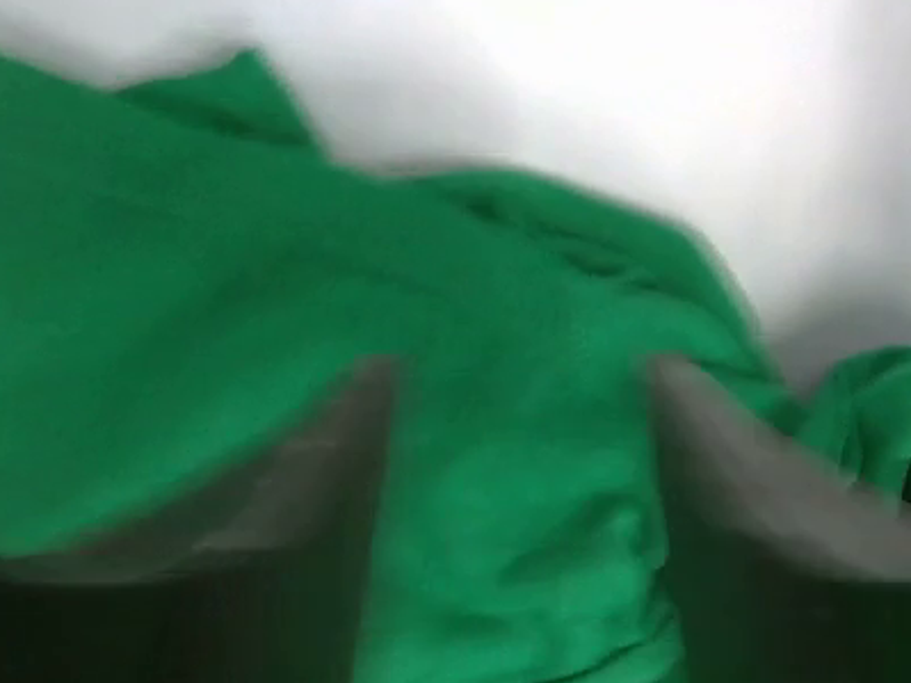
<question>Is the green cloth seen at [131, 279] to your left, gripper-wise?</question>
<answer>yes</answer>
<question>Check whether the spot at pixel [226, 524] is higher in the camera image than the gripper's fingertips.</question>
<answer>no</answer>
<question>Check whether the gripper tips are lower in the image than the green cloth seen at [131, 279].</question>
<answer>yes</answer>
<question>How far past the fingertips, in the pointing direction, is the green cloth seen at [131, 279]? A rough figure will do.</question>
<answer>approximately 4 cm</answer>
